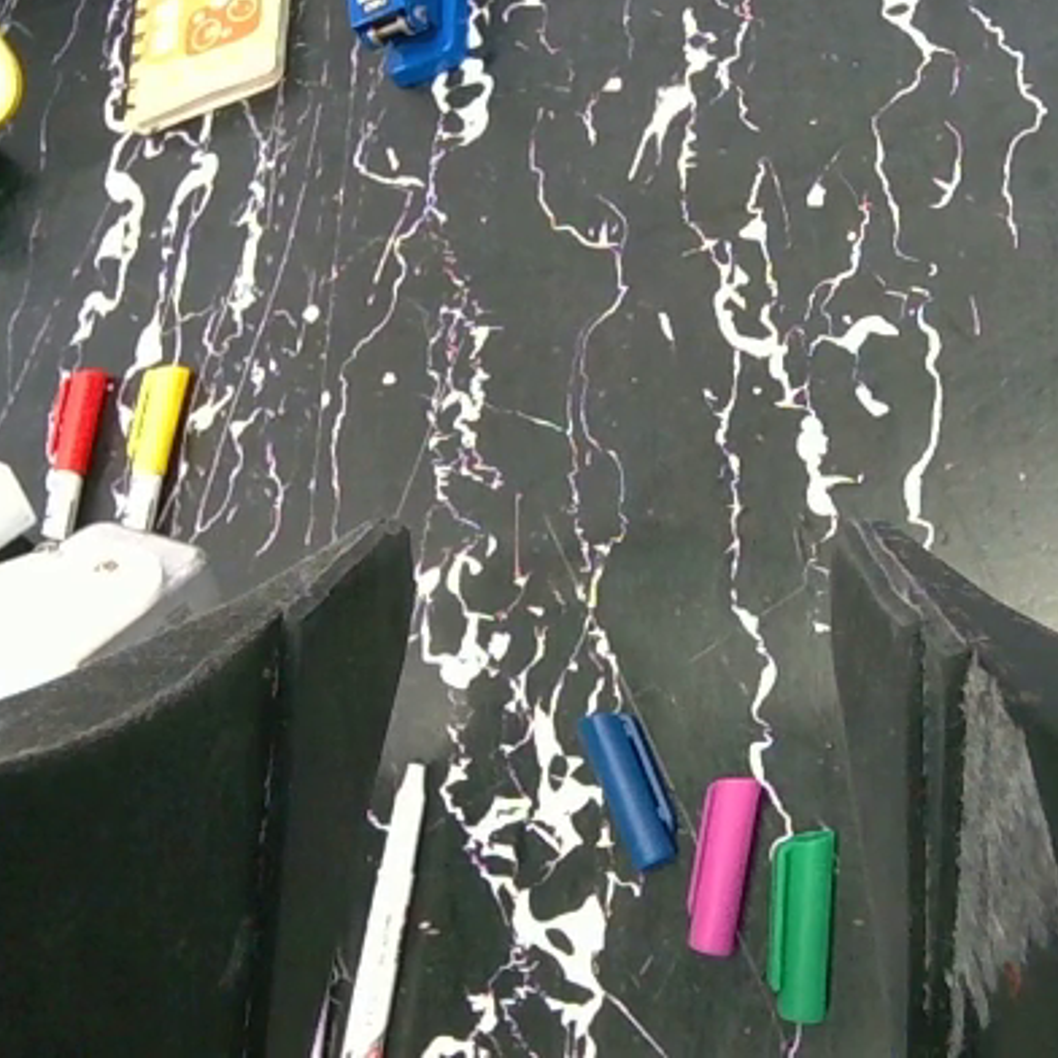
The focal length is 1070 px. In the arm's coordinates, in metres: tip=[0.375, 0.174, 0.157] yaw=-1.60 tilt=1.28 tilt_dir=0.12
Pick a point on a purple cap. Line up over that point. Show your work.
Purple cap: at (732, 800)
Spot straight below the gripper: (869, 665)
Gap right in the picture ≈ -0.034 m
Gap up in the picture ≈ -0.032 m
Picture right, in the arm's axes = (cos(yaw), sin(yaw)) = (cos(-1.60), sin(-1.60)) = (-0.029, -1.000)
Picture up, in the arm's axes = (-sin(yaw), cos(yaw)) = (1.000, -0.029)
Move = gap right * picture right + gap up * picture up = -0.034 * (-0.029, -1.000) + (-0.032) * (1.000, -0.029) = (-0.031, 0.035) m
Target = tip + move = (0.375, 0.174) + (-0.031, 0.035) = (0.344, 0.209) m
Distance to move = sqrt((-0.031)^2 + 0.035^2) = 0.047 m
Lined up already (within 0.02 m)? 0.047 >= 0.02, so no
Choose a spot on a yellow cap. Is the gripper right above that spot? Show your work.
Yellow cap: at (155, 422)
Spot straight below the gripper: (869, 665)
Gap right in the picture ≈ -0.252 m
Gap up in the picture ≈ 0.100 m
Picture right, in the arm's axes = (cos(yaw), sin(yaw)) = (cos(-1.60), sin(-1.60)) = (-0.029, -1.000)
Picture up, in the arm's axes = (-sin(yaw), cos(yaw)) = (1.000, -0.029)
Move = gap right * picture right + gap up * picture up = -0.252 * (-0.029, -1.000) + 0.100 * (1.000, -0.029) = (0.107, 0.249) m
Target = tip + move = (0.375, 0.174) + (0.107, 0.249) = (0.482, 0.423) m
Distance to move = sqrt(0.107^2 + 0.249^2) = 0.271 m
Lined up (within 0.02 m)? 0.271 >= 0.02, so no
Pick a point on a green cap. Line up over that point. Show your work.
Green cap: at (802, 862)
Spot straight below the gripper: (869, 665)
Gap right in the picture ≈ -0.018 m
Gap up in the picture ≈ -0.047 m
Picture right, in the arm's axes = (cos(yaw), sin(yaw)) = (cos(-1.60), sin(-1.60)) = (-0.029, -1.000)
Picture up, in the arm's axes = (-sin(yaw), cos(yaw)) = (1.000, -0.029)
Move = gap right * picture right + gap up * picture up = -0.018 * (-0.029, -1.000) + (-0.047) * (1.000, -0.029) = (-0.046, 0.019) m
Target = tip + move = (0.375, 0.174) + (-0.046, 0.019) = (0.329, 0.193) m
Distance to move = sqrt((-0.046)^2 + 0.019^2) = 0.050 m
Lined up already (within 0.02 m)? 0.050 >= 0.02, so no
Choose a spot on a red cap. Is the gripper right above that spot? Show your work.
Red cap: at (76, 408)
Spot straight below the gripper: (869, 665)
Gap right in the picture ≈ -0.294 m
Gap up in the picture ≈ 0.111 m
Picture right, in the arm's axes = (cos(yaw), sin(yaw)) = (cos(-1.60), sin(-1.60)) = (-0.029, -1.000)
Picture up, in the arm's axes = (-sin(yaw), cos(yaw)) = (1.000, -0.029)
Move = gap right * picture right + gap up * picture up = -0.294 * (-0.029, -1.000) + 0.111 * (1.000, -0.029) = (0.120, 0.291) m
Target = tip + move = (0.375, 0.174) + (0.120, 0.291) = (0.495, 0.465) m
Distance to move = sqrt(0.120^2 + 0.291^2) = 0.315 m
Lined up (within 0.02 m)? 0.315 >= 0.02, so no
